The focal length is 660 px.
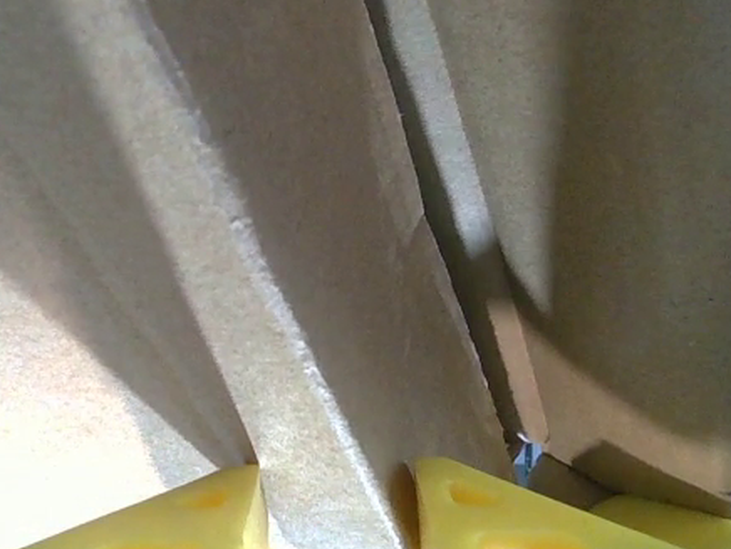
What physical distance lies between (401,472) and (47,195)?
0.061 meters

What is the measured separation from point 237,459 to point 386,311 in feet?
0.102

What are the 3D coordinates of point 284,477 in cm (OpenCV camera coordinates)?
(-1.1, 2.8, 9.1)

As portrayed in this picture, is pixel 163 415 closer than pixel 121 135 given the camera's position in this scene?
No

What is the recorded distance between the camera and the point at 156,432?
97 mm

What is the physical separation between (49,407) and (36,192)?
4.2cm

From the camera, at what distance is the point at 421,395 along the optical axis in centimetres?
11.3

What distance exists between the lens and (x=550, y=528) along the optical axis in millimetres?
72

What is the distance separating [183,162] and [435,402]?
0.072 meters

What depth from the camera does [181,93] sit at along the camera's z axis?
0.061 m

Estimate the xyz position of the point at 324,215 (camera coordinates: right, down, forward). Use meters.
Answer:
(-0.005, -0.008, 0.085)

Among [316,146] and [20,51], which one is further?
[316,146]

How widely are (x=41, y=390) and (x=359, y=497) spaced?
0.171ft

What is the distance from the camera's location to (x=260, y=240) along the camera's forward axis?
7.1 cm

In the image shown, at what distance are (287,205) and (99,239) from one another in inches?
0.90

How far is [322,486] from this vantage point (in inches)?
3.50

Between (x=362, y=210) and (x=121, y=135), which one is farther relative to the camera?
(x=362, y=210)

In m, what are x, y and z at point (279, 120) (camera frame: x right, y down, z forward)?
(-0.010, -0.018, 0.076)

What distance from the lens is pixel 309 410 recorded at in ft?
0.268

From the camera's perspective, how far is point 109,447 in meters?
0.103

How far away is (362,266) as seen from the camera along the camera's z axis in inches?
3.77
